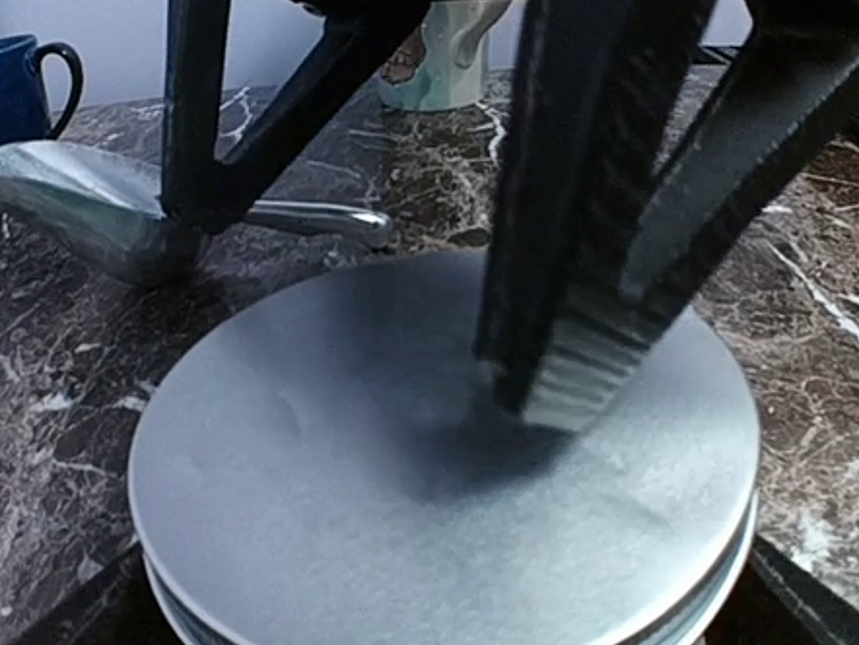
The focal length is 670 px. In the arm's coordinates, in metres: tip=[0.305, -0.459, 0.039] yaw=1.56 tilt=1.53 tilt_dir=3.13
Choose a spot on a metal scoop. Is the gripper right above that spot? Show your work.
Metal scoop: pixel (88, 197)
Going straight down, the gripper lands at: (445, 577)
Error right in the image ≈ -0.121 m
Error up in the image ≈ 0.135 m
Image right, in the arm's axes = (cos(yaw), sin(yaw)) = (cos(1.56), sin(1.56)) = (0.011, 1.000)
Image up, in the arm's axes = (-sin(yaw), cos(yaw)) = (-1.000, 0.011)
Move = error right * image right + error up * image up = -0.121 * (0.011, 1.000) + 0.135 * (-1.000, 0.011) = (-0.136, -0.120) m
New position = tip + move = (0.305, -0.459) + (-0.136, -0.120) = (0.169, -0.579) m
Distance to move = sqrt((-0.136)^2 + (-0.120)^2) = 0.181 m
Lined up (within 0.02 m)? 0.181 >= 0.02, so no
